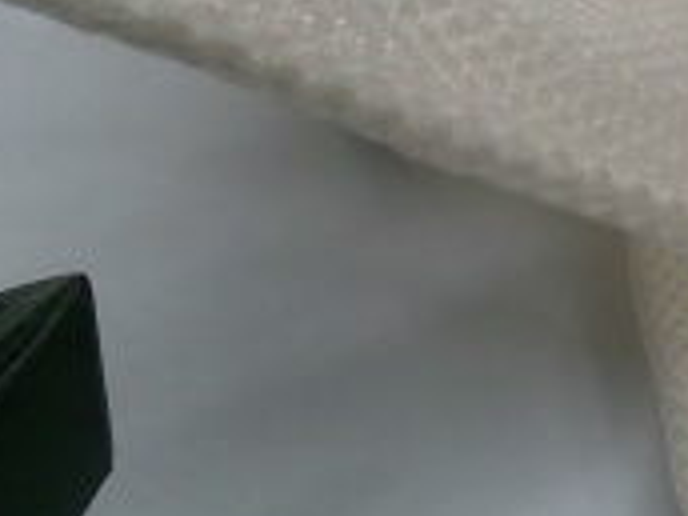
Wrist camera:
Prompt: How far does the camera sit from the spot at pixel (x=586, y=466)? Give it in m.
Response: 0.165 m

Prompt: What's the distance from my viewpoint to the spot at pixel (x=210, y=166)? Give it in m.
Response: 0.188 m

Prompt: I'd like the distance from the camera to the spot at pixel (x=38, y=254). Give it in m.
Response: 0.176 m

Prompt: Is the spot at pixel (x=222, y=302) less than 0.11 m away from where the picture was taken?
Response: no

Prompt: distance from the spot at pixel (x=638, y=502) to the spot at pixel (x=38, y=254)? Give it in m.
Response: 0.126 m

